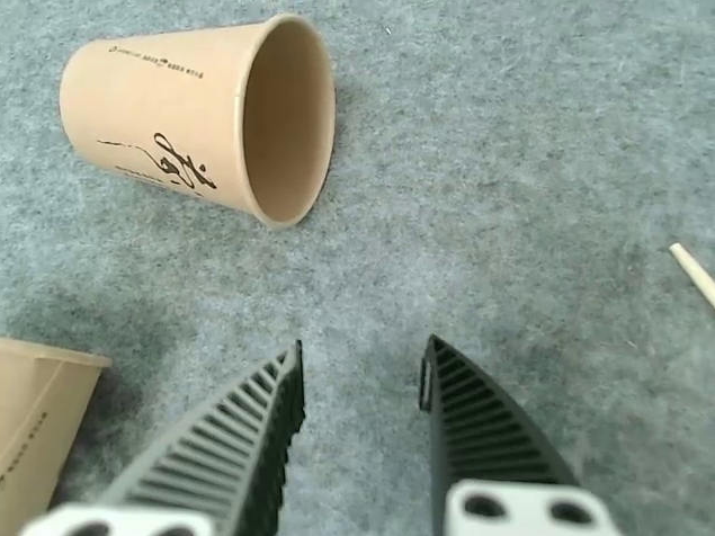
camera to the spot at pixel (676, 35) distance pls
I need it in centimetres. 21.9 cm
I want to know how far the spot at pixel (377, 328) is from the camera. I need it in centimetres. 18.3 cm
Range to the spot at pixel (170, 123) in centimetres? 16.4 cm
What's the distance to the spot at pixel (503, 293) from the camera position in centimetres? 18.4 cm
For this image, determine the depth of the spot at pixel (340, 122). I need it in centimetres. 21.8 cm
